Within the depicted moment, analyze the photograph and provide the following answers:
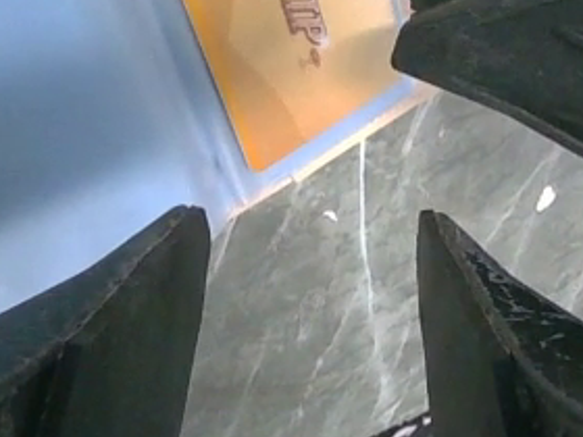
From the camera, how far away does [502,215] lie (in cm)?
28.6

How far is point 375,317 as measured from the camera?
0.872 ft

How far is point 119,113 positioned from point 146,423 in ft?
0.275

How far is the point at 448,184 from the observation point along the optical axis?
0.263 meters

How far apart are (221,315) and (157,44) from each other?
0.081 m

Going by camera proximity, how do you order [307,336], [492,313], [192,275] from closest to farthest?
[492,313], [192,275], [307,336]

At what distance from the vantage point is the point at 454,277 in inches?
4.58

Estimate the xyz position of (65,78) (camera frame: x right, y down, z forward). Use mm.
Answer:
(-46, -29, 169)

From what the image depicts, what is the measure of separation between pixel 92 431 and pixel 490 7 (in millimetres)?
114

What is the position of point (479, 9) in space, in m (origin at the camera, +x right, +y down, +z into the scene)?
(0.039, -0.043, 0.162)

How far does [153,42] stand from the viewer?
177 mm

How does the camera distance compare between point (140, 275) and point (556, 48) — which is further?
point (556, 48)

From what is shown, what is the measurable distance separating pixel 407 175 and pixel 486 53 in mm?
84

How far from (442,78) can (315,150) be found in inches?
1.99

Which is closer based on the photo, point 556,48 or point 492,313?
point 492,313

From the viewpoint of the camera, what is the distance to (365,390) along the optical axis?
276 millimetres

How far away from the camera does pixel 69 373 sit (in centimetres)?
8.4

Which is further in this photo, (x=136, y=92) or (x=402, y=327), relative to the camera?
(x=402, y=327)

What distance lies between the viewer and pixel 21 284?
182 mm

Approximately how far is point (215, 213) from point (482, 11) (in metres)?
0.083

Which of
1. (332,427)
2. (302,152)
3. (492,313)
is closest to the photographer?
(492,313)

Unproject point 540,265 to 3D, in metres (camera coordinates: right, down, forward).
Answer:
(0.096, 0.018, 0.312)

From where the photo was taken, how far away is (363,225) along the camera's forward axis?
9.72 inches
